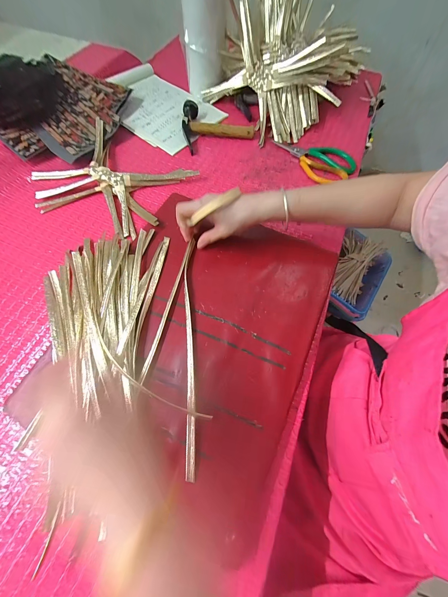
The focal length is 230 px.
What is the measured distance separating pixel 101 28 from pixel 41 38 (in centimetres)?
46.9

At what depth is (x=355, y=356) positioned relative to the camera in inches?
13.68

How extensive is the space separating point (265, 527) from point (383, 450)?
0.149 meters

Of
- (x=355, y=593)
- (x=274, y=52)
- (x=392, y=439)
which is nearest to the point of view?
(x=392, y=439)

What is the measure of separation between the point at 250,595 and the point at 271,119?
2.479 ft

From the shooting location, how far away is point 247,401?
281mm

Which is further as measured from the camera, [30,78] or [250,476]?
[30,78]

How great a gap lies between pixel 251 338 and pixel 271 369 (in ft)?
0.154

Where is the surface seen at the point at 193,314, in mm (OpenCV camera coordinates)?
(-43, 22, 321)

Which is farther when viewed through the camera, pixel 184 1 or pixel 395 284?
pixel 395 284

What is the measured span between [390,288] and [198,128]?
1256 mm

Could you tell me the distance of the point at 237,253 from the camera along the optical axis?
0.365 metres

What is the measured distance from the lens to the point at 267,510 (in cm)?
25.0

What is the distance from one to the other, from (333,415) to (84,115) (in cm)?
73.8

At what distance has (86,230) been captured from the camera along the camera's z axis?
0.406 metres

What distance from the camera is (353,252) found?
0.990 metres

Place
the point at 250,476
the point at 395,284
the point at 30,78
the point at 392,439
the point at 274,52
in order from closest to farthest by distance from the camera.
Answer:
1. the point at 392,439
2. the point at 250,476
3. the point at 30,78
4. the point at 274,52
5. the point at 395,284

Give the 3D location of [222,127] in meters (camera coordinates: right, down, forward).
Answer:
(-0.002, -0.368, 0.499)

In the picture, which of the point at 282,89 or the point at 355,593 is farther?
the point at 282,89

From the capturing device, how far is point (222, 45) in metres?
0.512

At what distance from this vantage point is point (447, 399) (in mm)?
183

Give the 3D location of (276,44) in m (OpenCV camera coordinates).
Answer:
(0.108, -0.520, 0.474)

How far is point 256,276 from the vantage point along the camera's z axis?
13.86 inches
